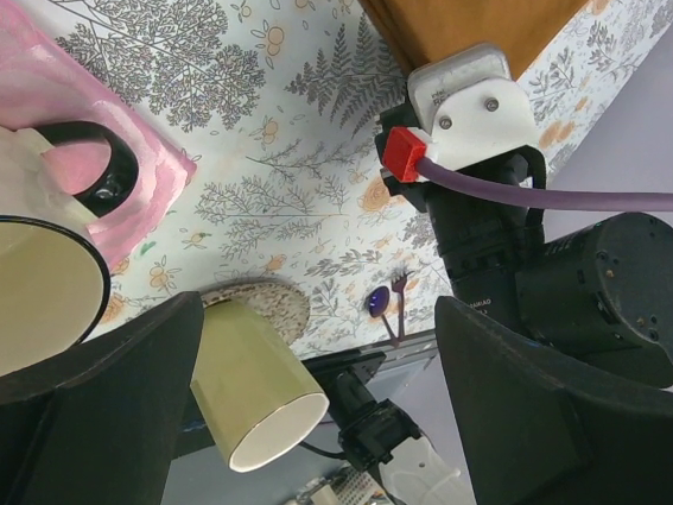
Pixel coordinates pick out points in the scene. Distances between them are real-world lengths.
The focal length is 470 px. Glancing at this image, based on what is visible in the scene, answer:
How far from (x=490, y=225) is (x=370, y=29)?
153 mm

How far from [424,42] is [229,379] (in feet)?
0.907

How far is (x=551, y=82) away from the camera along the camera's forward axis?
0.498m

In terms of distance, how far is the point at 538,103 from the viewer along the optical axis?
50.9 centimetres

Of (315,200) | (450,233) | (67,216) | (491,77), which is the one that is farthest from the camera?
(315,200)

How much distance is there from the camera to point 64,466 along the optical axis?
0.071 m

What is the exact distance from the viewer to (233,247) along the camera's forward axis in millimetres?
358

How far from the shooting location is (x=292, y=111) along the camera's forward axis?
1.014 ft

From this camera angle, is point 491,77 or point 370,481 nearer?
point 491,77

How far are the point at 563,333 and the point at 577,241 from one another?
4.3 cm

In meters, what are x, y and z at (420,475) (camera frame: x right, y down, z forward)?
(0.093, 0.246, 0.515)

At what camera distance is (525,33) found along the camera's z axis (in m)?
0.403

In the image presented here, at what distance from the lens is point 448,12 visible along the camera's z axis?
0.330 meters

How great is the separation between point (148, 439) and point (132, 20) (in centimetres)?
19.5

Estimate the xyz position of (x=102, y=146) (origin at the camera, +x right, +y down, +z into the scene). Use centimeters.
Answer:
(-11.6, -5.2, 22.5)

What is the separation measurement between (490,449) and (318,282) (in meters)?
0.369

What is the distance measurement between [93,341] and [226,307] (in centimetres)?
27.4

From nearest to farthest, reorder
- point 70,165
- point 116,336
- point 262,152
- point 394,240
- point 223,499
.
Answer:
point 116,336 < point 70,165 < point 262,152 < point 394,240 < point 223,499

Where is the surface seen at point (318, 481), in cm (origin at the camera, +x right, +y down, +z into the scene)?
(-3.7, 47.7, 96.8)

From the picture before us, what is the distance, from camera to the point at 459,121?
20.4 centimetres

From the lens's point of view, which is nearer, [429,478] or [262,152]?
[262,152]

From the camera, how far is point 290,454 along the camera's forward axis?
757 mm

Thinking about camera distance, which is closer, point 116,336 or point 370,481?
point 116,336
